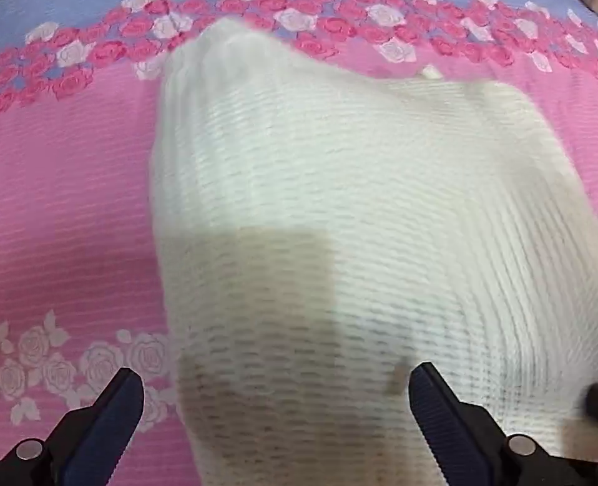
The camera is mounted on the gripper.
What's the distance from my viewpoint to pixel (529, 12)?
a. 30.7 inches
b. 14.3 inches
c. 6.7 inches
b
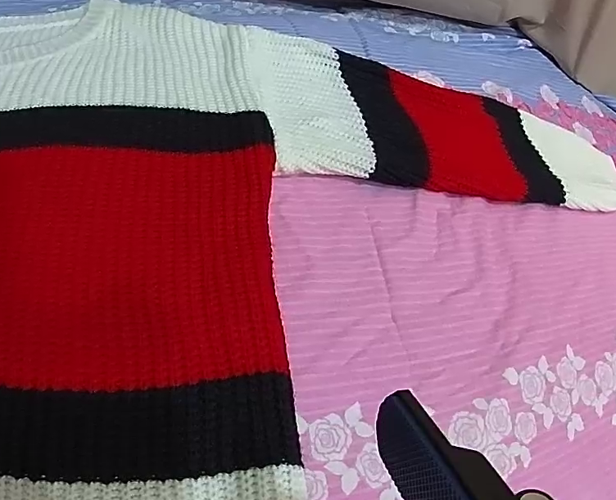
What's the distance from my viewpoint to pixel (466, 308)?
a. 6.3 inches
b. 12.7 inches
b
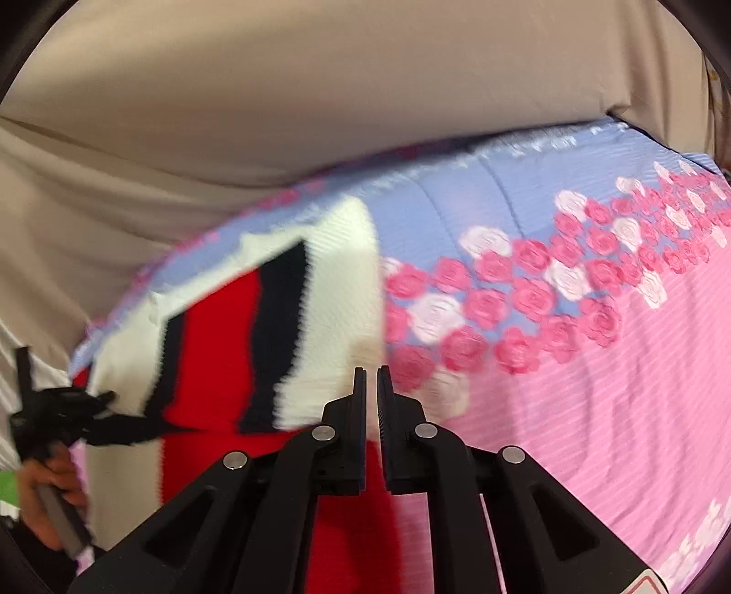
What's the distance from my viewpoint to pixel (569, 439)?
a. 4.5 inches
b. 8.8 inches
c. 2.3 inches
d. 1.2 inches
a
